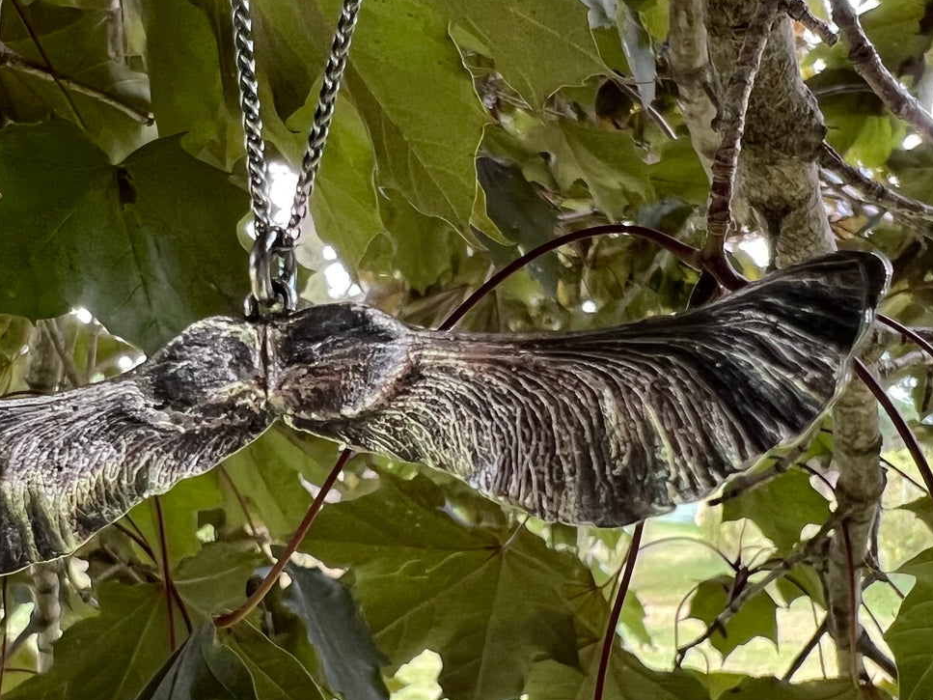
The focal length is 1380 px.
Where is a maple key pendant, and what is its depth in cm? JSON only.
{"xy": [388, 405], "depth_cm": 11.7}
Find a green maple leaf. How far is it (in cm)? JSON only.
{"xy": [454, 588], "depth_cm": 20.7}
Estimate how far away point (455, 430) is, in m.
0.117
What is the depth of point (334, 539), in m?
0.205
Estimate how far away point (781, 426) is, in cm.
10.5
